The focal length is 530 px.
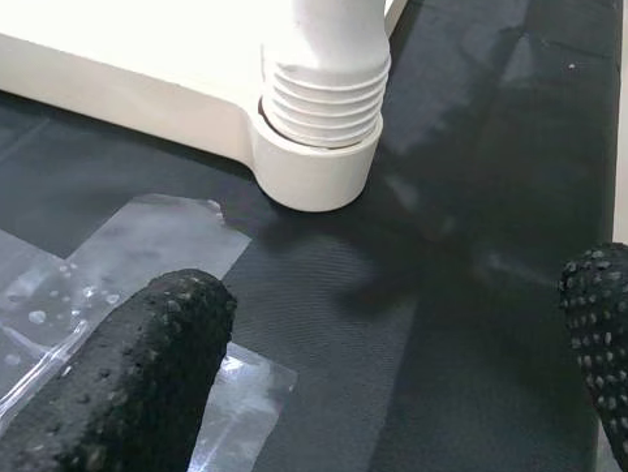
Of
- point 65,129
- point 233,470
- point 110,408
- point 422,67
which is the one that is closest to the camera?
point 110,408

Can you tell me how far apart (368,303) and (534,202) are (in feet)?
0.350

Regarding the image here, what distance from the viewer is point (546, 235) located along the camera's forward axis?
239 millimetres

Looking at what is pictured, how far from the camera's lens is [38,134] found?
25.0 centimetres

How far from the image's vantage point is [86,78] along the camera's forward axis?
0.246 meters

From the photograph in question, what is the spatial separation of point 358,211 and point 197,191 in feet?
0.232

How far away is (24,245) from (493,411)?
0.599ft

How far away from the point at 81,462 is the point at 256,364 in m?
0.130

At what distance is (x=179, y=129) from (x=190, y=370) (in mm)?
183

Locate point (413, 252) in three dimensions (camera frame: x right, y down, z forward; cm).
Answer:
(4.3, 0.7, 22.4)

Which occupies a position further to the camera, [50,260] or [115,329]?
[50,260]

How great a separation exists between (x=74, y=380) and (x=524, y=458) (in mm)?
157

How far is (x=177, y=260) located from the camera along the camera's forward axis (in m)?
0.211

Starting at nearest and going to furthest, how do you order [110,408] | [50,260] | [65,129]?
[110,408]
[50,260]
[65,129]

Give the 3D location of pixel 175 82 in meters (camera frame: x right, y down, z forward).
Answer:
(-0.057, -0.064, 0.226)

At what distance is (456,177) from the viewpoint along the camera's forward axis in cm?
25.7

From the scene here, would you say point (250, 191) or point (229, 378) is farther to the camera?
point (250, 191)

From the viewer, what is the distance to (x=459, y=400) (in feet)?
0.598

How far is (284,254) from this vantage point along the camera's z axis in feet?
0.710

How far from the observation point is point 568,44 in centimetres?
35.2

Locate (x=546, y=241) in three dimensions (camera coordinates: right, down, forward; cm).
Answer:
(10.7, 0.3, 23.6)

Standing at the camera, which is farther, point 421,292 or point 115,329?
point 421,292

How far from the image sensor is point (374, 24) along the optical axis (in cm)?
18.4
